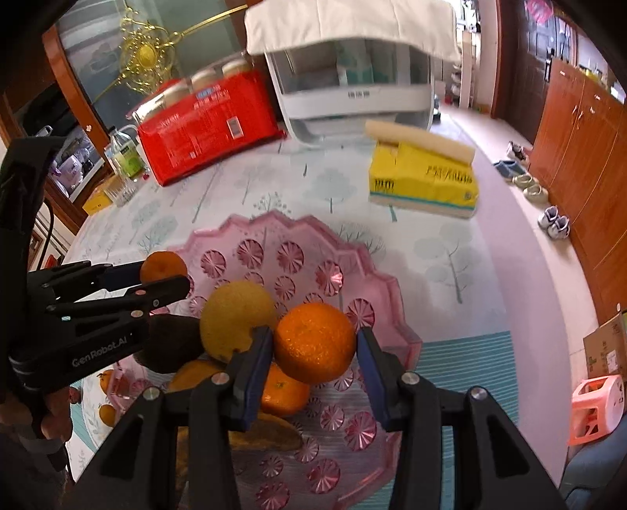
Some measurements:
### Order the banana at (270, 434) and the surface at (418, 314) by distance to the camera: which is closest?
It looks like the banana at (270, 434) is nearer.

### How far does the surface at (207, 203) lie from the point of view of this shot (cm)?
About 36.6 centimetres.

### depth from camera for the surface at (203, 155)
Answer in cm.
Looks like 40.4 centimetres.

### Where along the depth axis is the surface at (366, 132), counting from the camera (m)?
Maybe 0.250 metres.

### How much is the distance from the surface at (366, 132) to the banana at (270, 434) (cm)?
About 31.4 centimetres, straight-line.

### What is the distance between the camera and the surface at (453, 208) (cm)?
24.7 centimetres.

